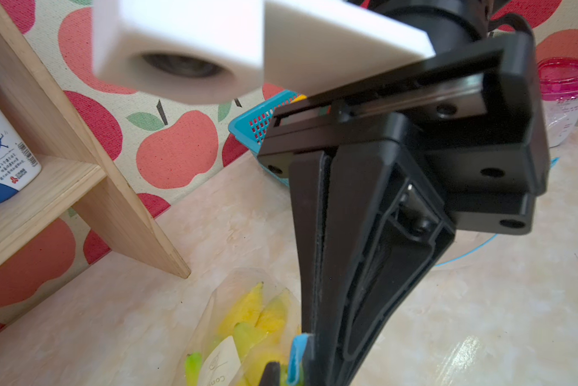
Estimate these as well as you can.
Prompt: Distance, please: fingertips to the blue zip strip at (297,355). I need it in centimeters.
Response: 1.1 centimeters

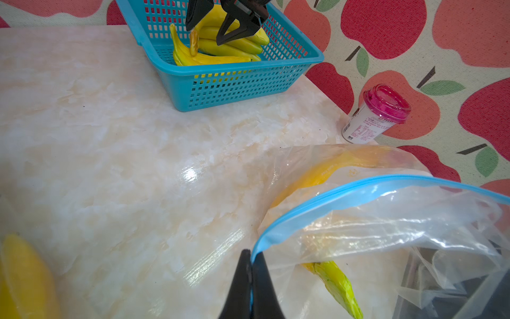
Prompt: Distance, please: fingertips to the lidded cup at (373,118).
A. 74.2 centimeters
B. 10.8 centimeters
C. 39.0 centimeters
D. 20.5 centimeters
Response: C. 39.0 centimeters

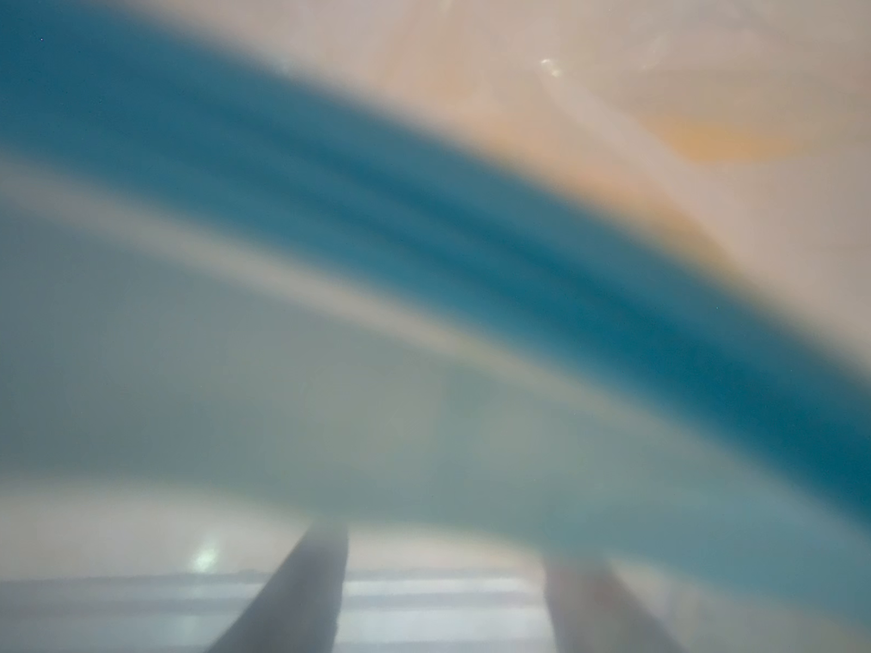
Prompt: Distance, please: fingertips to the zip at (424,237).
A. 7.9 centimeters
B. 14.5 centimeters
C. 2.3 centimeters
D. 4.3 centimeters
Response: B. 14.5 centimeters

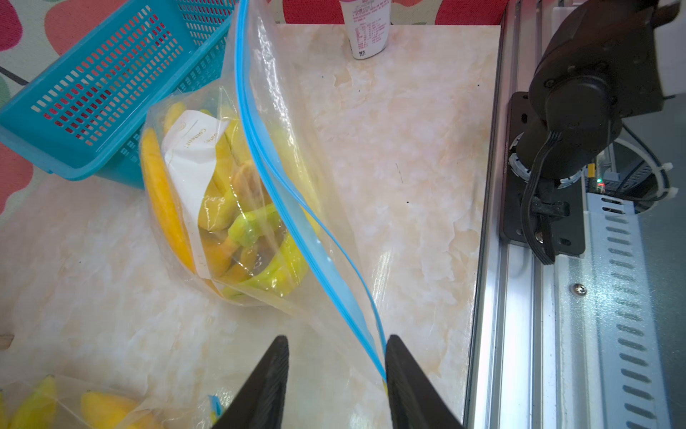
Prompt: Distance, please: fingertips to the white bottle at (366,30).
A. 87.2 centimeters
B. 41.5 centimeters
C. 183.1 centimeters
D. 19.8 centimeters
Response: B. 41.5 centimeters

